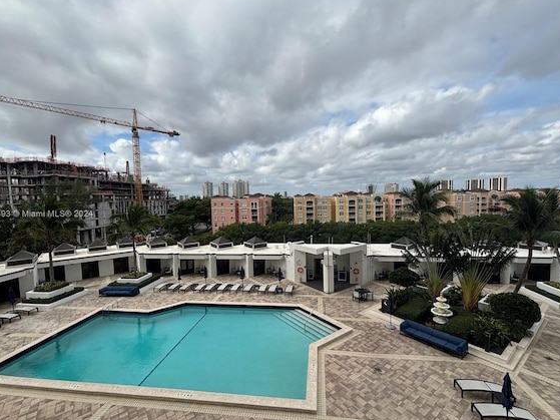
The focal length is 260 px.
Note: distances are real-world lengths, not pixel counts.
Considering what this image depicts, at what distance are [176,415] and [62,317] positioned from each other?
12.1 m

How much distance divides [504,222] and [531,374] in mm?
10065

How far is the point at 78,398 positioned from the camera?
8.29m

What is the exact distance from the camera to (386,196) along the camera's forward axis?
77890mm

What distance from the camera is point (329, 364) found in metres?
9.52

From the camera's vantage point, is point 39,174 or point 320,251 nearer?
point 320,251

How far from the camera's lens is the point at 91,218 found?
58.8m

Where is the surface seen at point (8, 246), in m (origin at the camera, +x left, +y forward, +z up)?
(24.72, 24.18, -3.39)

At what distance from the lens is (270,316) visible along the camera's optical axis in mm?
15276

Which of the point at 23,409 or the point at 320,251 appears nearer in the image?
the point at 23,409

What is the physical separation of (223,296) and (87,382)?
29.5ft

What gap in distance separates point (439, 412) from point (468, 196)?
8503 centimetres

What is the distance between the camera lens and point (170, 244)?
27653 millimetres

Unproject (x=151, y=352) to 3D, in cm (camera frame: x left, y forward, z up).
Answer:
(579, 1177, -651)

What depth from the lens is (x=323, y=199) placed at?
7560cm

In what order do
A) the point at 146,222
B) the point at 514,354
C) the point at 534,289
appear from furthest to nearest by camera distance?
the point at 146,222
the point at 534,289
the point at 514,354

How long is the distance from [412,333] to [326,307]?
500cm

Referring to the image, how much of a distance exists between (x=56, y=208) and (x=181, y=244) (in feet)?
30.8

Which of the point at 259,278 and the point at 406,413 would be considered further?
the point at 259,278

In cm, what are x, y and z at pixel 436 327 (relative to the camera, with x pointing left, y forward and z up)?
(-714, 1148, -537)

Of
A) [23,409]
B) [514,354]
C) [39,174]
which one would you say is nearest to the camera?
[23,409]

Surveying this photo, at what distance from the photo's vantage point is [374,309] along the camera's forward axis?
1427 centimetres

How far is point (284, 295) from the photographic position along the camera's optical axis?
689 inches
